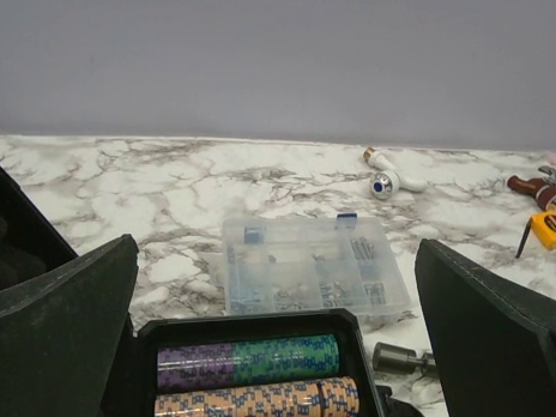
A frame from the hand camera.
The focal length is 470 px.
- point (384, 320) ↔ point (502, 314) distance (cm): 47
- distance camera to point (112, 89) (cm): 68
- depth to point (322, 88) (cm): 71
